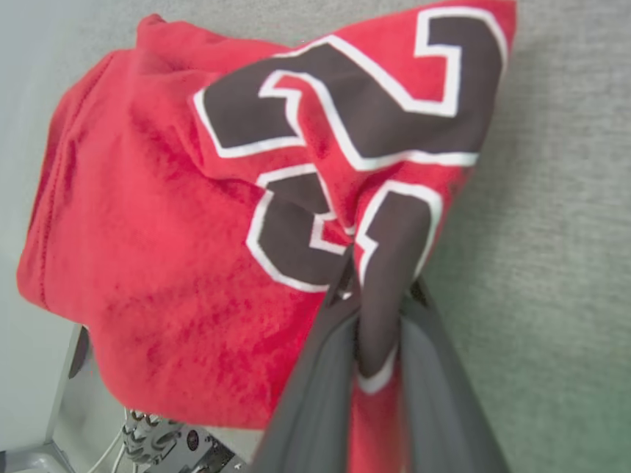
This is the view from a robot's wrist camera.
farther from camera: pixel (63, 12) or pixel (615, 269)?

pixel (63, 12)

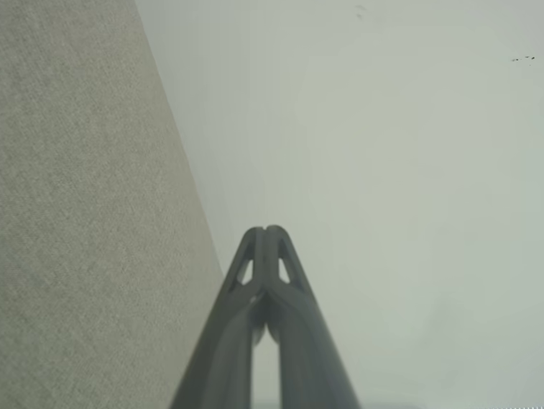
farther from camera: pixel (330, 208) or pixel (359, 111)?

pixel (330, 208)

